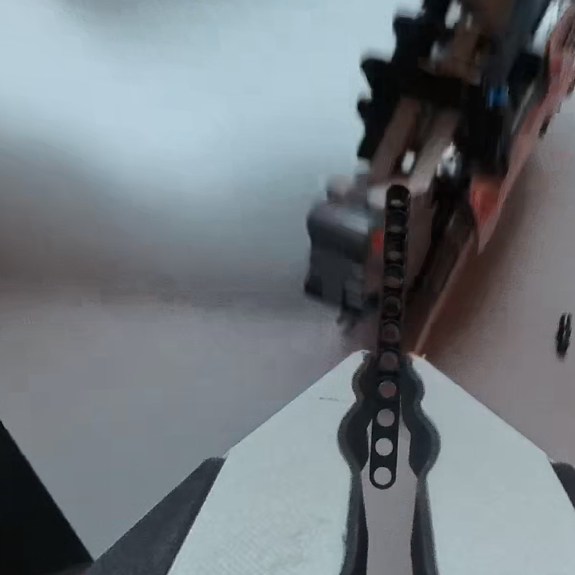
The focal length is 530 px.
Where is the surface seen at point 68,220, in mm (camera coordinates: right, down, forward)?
(-95, -25, 281)

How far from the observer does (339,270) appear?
182 mm

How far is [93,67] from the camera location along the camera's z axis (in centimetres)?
31.2

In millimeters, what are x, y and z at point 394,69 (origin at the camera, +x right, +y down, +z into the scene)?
(39, -69, 194)

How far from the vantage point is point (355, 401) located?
109 millimetres

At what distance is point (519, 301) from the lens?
23.4 cm

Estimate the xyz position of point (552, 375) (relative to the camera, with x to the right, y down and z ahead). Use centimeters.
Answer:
(12.1, 3.9, 21.8)

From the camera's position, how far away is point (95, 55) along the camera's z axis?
0.315 m

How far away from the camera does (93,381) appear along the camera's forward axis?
0.814 ft

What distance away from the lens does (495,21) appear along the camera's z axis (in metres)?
0.186

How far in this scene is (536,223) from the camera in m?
0.248

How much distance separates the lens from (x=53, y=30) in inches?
12.72
